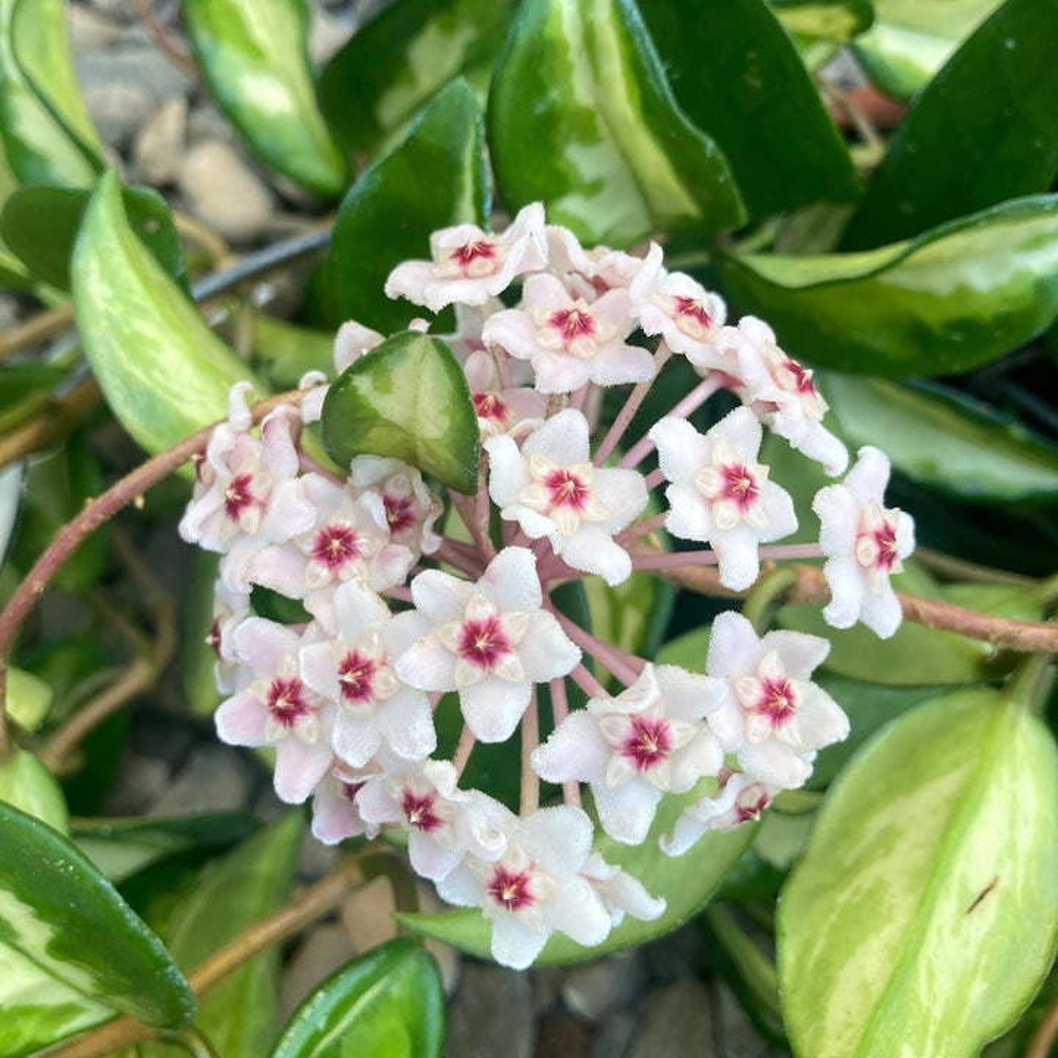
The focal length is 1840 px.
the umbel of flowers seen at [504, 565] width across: 6.6 cm
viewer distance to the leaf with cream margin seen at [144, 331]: 20.5 cm
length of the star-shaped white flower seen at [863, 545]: 1.7 cm
